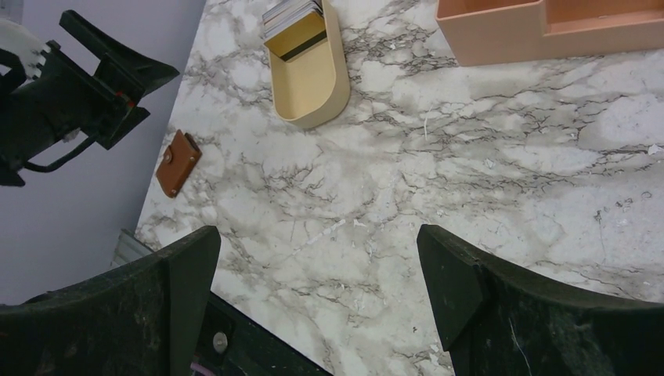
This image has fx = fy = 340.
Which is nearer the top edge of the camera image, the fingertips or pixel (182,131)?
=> Pixel (182,131).
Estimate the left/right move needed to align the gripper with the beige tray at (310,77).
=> Left: 23 mm.
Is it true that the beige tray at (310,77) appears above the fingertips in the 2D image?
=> Yes.
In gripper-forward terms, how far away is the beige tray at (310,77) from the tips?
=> 350 mm.
